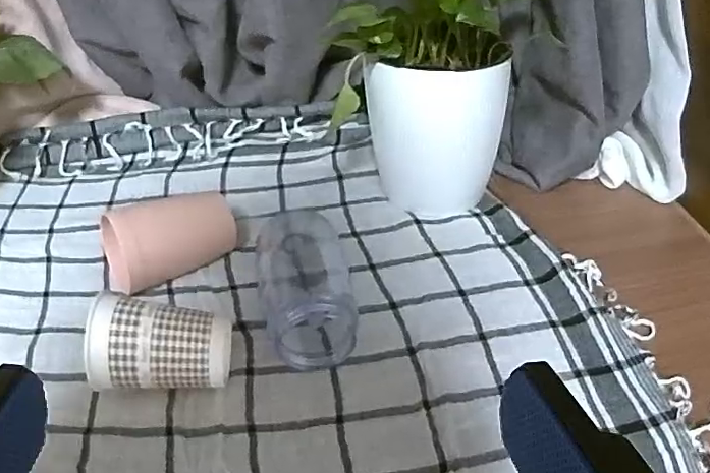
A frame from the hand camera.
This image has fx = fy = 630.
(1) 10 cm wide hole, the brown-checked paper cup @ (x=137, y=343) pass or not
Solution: yep
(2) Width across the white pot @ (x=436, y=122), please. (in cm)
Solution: 12.1
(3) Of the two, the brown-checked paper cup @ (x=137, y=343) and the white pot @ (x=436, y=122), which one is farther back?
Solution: white pot
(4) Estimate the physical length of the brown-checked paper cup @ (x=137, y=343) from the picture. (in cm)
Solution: 9.9
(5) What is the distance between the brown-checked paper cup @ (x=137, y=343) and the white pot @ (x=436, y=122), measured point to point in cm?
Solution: 31.3
